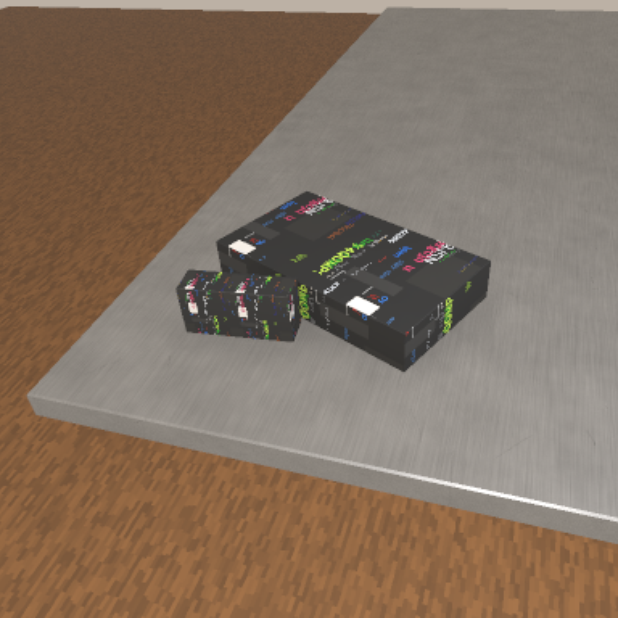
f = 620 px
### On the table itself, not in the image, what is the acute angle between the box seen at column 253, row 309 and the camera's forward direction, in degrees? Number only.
74

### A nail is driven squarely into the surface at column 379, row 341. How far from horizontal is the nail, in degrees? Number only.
0

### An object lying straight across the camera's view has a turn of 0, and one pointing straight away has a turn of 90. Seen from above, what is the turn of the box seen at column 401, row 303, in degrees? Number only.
43

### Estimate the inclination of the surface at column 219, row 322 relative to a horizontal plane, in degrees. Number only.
90

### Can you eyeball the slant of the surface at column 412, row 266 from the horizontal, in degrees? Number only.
0

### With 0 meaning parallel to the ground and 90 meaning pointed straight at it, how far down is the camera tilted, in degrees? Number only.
38

